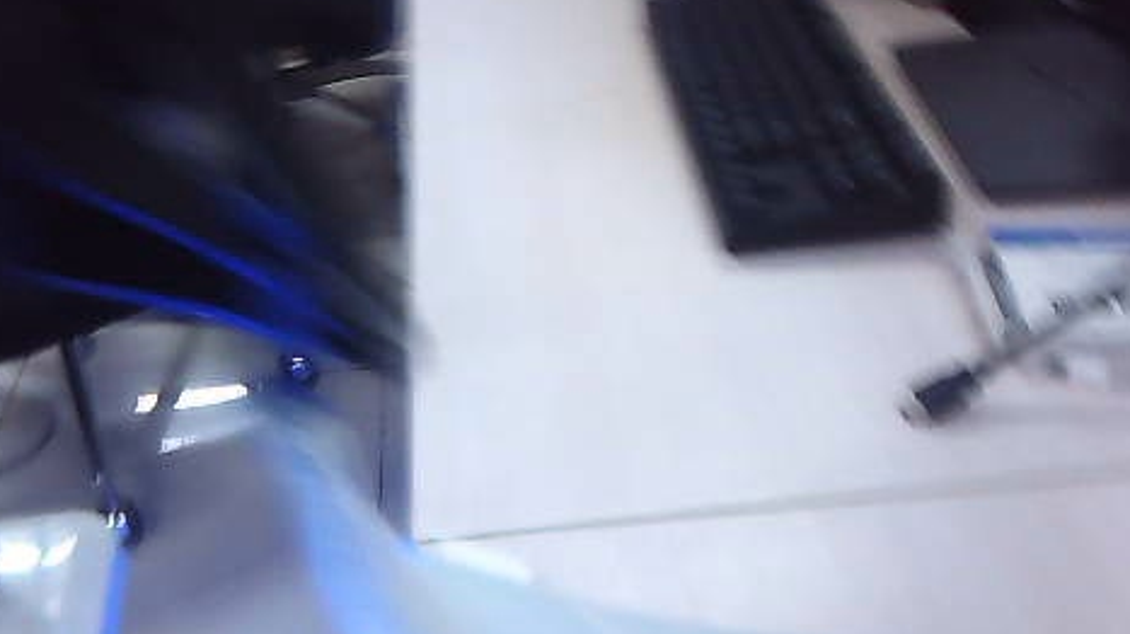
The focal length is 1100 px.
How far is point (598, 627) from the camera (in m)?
0.476
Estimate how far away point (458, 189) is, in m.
0.752
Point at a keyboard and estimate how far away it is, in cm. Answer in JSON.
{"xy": [806, 151], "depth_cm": 69.8}
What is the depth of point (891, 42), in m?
0.871
